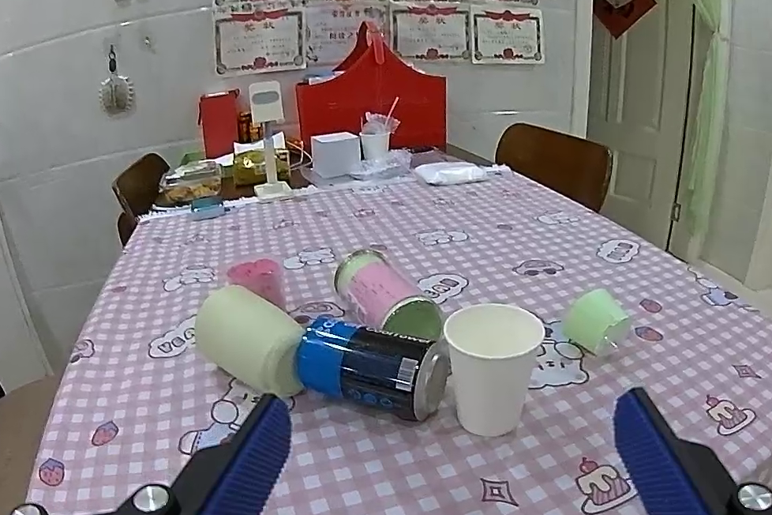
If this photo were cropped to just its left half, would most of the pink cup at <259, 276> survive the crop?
yes
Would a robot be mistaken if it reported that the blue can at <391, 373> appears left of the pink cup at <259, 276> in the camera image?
yes
